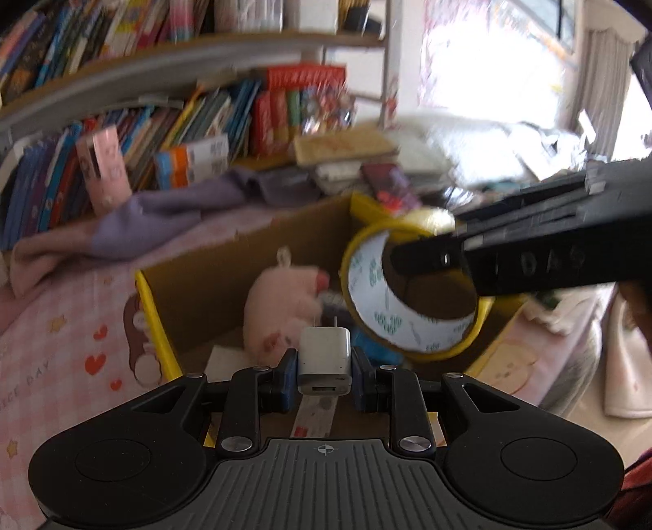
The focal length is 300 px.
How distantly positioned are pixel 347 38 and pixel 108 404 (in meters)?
0.759

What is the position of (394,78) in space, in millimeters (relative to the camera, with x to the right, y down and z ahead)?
(159, -485, 602)

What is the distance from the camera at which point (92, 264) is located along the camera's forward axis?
1.306 feet

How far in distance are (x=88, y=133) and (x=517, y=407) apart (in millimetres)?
660

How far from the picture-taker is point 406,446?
0.193 feet

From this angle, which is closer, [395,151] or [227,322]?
[227,322]

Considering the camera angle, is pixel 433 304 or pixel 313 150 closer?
pixel 433 304

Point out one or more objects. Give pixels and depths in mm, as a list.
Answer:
- charger (325,359): 137 mm
- plush toy (281,310): 253 mm

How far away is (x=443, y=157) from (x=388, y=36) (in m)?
0.325

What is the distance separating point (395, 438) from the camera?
6.3 centimetres

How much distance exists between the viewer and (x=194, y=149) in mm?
500

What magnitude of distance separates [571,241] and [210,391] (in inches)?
4.53

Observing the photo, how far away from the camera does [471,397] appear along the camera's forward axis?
3.19 inches

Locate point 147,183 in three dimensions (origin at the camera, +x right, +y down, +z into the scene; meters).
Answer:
(-0.368, -0.199, 0.520)

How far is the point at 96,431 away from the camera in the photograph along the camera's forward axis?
53mm

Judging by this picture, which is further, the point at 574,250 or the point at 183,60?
the point at 183,60

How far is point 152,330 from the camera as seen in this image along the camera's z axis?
0.589 feet

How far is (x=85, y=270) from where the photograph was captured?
1.306ft
